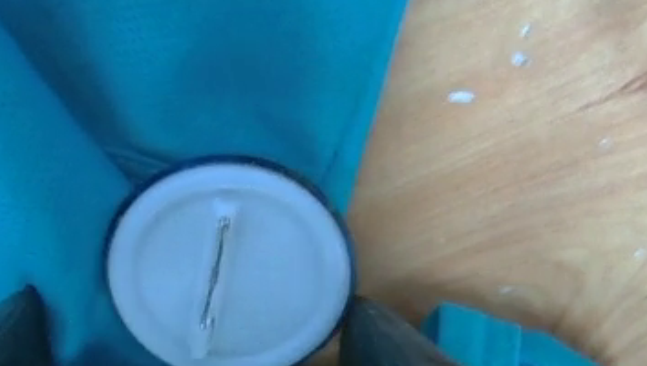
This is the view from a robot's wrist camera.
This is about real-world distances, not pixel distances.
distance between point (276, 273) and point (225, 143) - 2.3 cm
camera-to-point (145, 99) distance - 13.0 cm
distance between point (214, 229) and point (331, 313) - 2.5 cm
